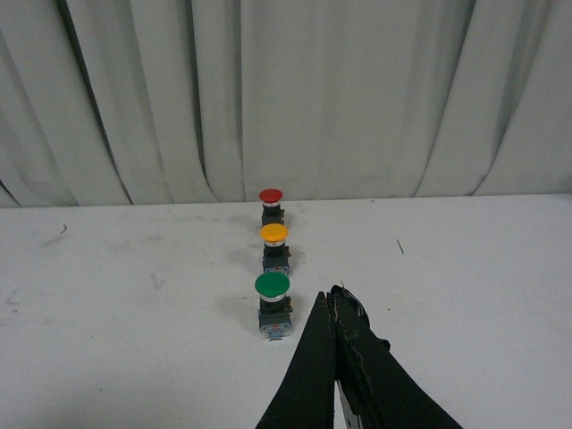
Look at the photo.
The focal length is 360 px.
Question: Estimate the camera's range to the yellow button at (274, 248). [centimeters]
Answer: 47.2 cm.

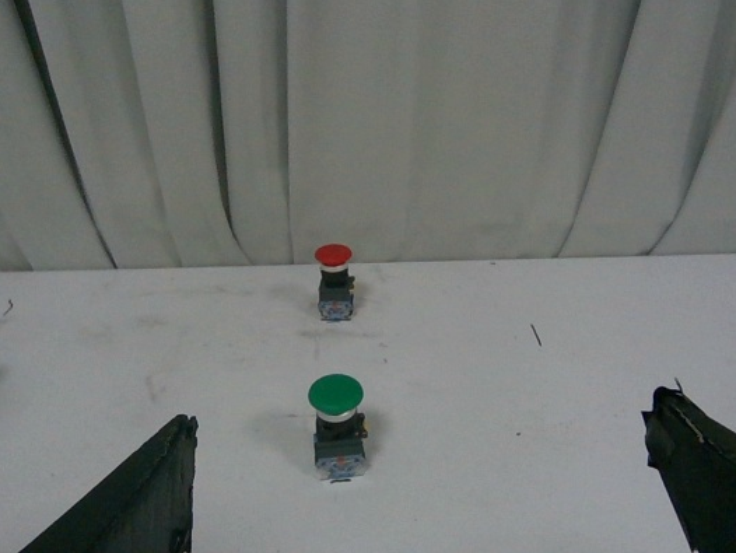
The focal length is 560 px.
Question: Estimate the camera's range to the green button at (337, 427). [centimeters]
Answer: 37.9 cm.

